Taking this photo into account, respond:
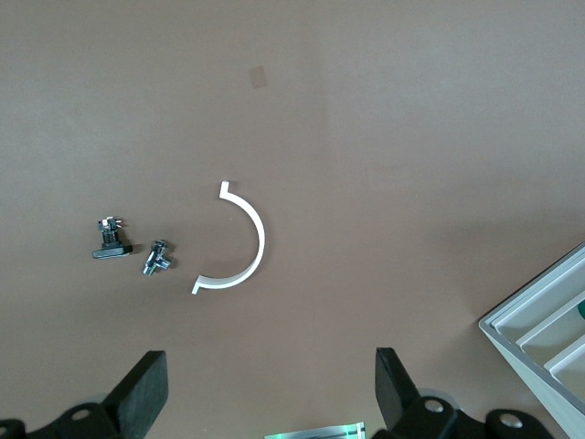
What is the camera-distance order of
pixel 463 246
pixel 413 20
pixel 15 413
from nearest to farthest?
1. pixel 413 20
2. pixel 463 246
3. pixel 15 413

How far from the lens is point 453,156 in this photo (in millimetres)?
573

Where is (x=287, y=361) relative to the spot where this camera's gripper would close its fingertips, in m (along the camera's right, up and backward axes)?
(-0.004, -0.189, -0.480)

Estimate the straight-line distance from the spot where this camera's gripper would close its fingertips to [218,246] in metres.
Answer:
0.44

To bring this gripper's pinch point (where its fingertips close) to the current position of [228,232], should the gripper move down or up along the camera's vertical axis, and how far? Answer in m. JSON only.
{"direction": "up", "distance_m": 0.047}

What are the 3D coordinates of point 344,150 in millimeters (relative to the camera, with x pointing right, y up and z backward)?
(78, 116, -565)

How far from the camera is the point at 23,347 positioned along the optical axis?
62.0 centimetres

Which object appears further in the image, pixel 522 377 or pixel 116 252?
pixel 522 377

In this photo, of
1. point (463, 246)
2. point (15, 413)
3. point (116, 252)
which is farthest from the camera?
point (15, 413)

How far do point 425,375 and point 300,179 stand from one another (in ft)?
1.43

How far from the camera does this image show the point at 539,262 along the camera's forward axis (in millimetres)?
617

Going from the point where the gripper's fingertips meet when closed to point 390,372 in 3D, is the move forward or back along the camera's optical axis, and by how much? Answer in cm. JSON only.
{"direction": "back", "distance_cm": 3.9}

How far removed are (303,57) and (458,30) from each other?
23.7 cm

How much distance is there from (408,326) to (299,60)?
0.49 m

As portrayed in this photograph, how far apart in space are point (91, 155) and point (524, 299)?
756mm

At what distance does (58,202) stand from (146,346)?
0.28 m

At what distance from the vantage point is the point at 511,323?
60.5cm

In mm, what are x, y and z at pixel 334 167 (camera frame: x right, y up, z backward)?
(62, 89, -570)

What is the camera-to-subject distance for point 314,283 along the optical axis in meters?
0.61

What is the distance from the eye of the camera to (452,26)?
1.735 feet

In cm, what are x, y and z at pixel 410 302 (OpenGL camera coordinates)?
(20.5, -14.0, -62.6)

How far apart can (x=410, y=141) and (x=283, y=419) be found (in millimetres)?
555

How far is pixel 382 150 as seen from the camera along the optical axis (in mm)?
567

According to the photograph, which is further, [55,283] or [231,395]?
[231,395]

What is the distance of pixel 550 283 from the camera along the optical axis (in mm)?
600

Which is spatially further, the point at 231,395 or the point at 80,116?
the point at 231,395

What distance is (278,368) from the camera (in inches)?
25.43
